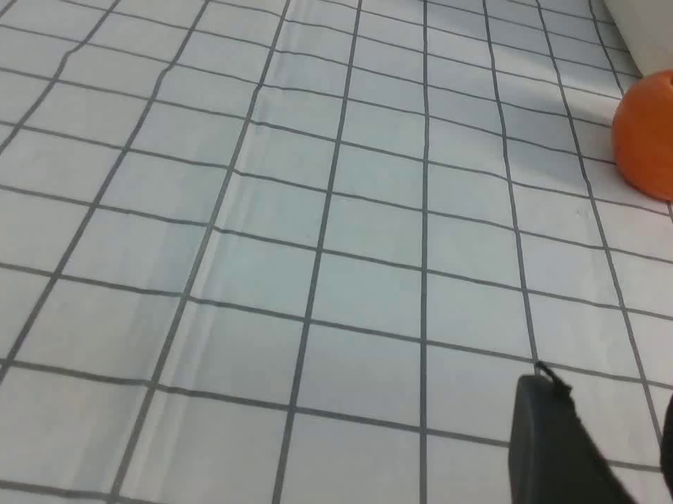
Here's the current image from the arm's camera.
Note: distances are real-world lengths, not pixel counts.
> How far is the spot at [218, 436] located from the spot at [219, 114]? Use a full sentence.
The distance separating the spot at [218, 436] and the spot at [219, 114] is roughly 17.6cm.
> Farther one, the spot at [64, 111] or the spot at [314, 305]? Use a full sentence.
Between the spot at [64, 111] and the spot at [314, 305], the more distant from the lens is the spot at [64, 111].
> Compute the depth of the spot at [241, 390] in camera coordinates. Tell me briefly.
The spot at [241, 390] lies at roughly 22.0cm from the camera.
> How far is it from the spot at [314, 305] over to the spot at [64, 111]? Use a full sentence.
The spot at [64, 111] lies at a distance from the spot at [314, 305] of about 15.4cm.
> Compute the depth of the spot at [301, 246] in camera coordinates. Tell me briefly.
The scene depth at the spot at [301, 246] is 27.2cm.
> What distance separates the spot at [484, 325] from the camera? Tell me briefly.
The spot at [484, 325] is at a depth of 26.1cm.
